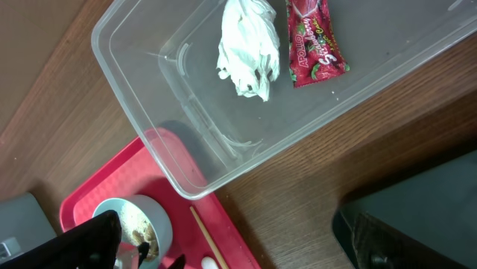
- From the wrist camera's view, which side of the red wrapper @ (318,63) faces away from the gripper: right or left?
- Right.
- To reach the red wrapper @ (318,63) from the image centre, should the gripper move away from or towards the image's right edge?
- Towards.
